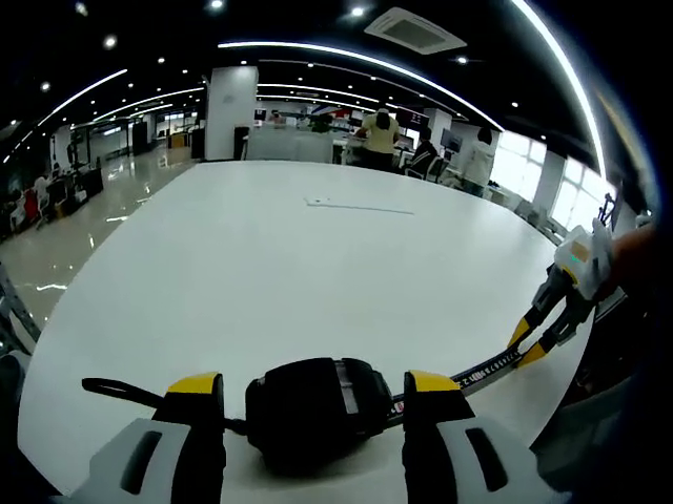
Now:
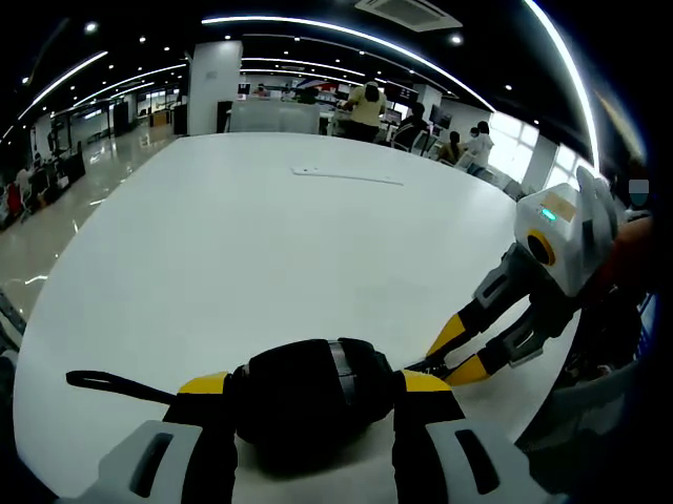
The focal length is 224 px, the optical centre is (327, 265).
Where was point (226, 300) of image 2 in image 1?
[242, 322]
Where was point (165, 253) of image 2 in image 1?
[185, 275]
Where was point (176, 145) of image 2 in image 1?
[194, 171]
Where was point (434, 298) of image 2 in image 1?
[440, 323]
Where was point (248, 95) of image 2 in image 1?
[264, 121]
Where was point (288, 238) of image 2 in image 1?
[302, 266]
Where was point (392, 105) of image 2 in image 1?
[404, 131]
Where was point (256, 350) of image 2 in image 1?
[270, 365]
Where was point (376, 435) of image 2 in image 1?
[378, 449]
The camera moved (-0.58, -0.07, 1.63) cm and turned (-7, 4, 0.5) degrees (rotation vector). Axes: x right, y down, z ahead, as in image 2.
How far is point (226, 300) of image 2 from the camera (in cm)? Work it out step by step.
In image 1: (242, 322)
Lens distortion: too large to triangulate
Depth by eye ≈ 19.4 cm
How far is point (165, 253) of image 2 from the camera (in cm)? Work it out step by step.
In image 1: (185, 275)
Lens distortion: too large to triangulate
Depth by eye ≈ 22.1 cm
